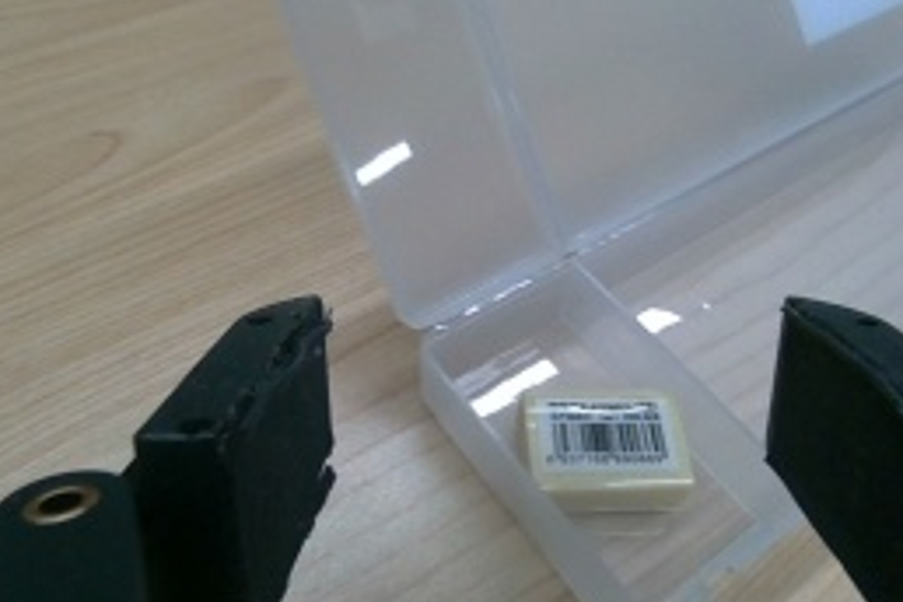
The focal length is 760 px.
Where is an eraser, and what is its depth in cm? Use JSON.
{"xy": [607, 442], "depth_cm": 15.1}
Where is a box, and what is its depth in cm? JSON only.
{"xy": [670, 124], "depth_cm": 18.7}
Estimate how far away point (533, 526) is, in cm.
14.6
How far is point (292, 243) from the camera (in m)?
0.19
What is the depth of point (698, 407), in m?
0.16
